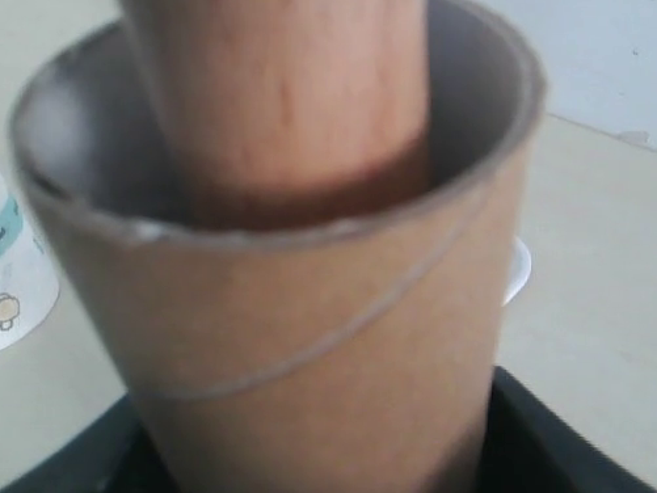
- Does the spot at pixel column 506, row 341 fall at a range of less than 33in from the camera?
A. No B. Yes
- B
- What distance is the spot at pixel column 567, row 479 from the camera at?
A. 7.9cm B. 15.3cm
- A
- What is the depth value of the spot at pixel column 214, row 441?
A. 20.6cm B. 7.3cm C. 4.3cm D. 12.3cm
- B
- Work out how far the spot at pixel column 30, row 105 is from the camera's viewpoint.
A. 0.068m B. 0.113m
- A
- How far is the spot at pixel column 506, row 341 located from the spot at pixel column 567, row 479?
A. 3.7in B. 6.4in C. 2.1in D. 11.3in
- D
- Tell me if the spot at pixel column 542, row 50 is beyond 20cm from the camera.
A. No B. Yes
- B
